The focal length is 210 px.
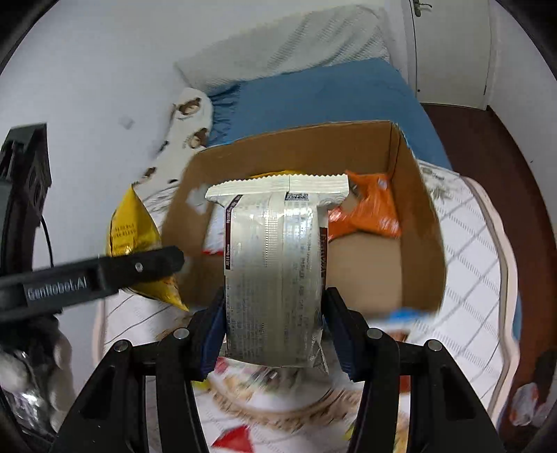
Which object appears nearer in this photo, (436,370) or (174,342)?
(436,370)

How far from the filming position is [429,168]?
339mm

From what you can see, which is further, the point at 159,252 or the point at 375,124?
the point at 375,124

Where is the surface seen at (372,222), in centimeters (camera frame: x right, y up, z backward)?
(13.0, 1.9, -27.1)

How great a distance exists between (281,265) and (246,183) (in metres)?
0.050

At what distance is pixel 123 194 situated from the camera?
3.139 feet

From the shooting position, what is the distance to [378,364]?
0.059m

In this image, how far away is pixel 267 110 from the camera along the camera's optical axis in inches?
42.59

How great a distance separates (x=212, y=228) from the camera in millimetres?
377

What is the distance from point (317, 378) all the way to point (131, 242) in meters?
0.268

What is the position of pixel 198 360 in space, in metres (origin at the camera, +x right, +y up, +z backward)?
(-0.029, -0.046, -0.067)

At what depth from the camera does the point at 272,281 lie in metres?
0.102

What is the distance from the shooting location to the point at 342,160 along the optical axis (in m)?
0.323

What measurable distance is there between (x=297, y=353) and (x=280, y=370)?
0.198 m

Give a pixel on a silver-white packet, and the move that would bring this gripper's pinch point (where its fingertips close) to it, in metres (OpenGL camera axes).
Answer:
(275, 265), offset (-0.002, 0.023, 0.027)

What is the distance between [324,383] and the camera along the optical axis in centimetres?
23.1

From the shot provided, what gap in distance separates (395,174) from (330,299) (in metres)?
0.252

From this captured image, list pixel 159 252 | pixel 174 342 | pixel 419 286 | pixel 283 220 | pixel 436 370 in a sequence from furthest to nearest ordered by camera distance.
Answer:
pixel 419 286
pixel 159 252
pixel 283 220
pixel 174 342
pixel 436 370
